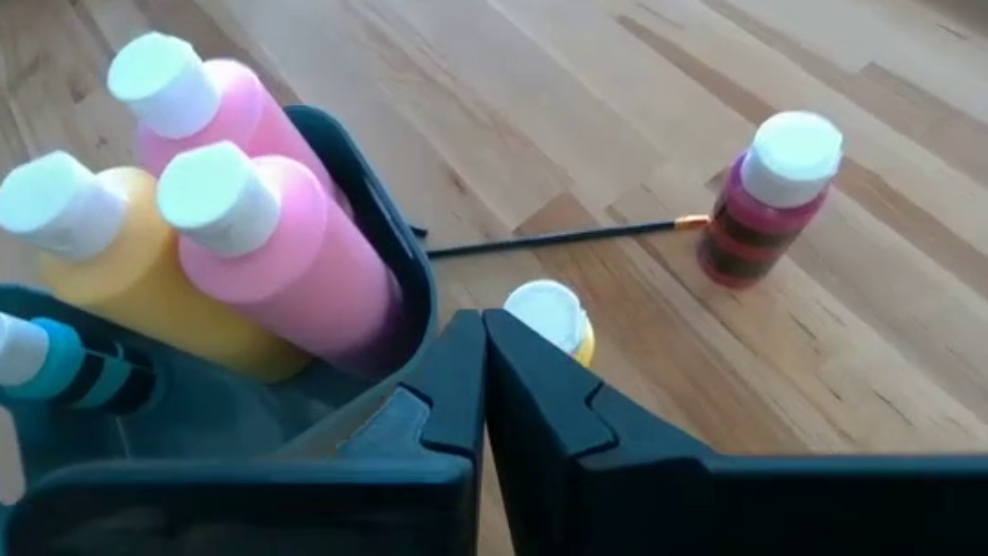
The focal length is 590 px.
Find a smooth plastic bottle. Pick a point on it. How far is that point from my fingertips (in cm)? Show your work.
Where the fingertips would meet: pixel (492, 329), depth ≈ 10.9 cm
Smooth plastic bottle: pixel (280, 257), depth ≈ 17.1 cm
Forward = object depth − fingertip depth = 17.1 − 10.9 = 6.2 cm
Right of the fingertips ≈ -5.5 cm
Down from the fingertips ≈ -1.0 cm
Distance = √(forward² + right² + down²) = √(6.2² + (-5.5)² + (-1.0)²) = 8.3 cm
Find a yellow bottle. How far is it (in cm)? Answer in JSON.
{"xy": [82, 211], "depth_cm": 16.9}
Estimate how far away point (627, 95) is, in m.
0.329
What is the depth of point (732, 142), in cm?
30.4
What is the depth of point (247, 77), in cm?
20.4
